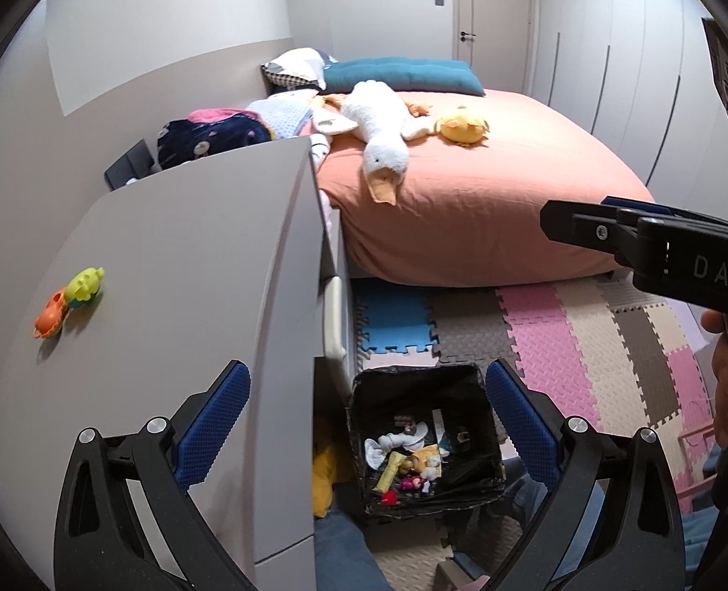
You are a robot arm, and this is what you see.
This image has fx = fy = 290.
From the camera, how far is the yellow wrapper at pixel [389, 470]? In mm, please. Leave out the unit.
702

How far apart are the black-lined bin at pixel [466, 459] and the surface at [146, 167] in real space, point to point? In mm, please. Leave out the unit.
1171

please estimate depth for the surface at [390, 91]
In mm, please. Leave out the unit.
1019

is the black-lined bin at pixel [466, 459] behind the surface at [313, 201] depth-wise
yes

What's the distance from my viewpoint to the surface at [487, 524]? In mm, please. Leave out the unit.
572

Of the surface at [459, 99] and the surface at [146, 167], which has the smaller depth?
surface at [146, 167]

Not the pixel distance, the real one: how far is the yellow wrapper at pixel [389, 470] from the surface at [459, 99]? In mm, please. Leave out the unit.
1868

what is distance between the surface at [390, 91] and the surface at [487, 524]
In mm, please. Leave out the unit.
1604

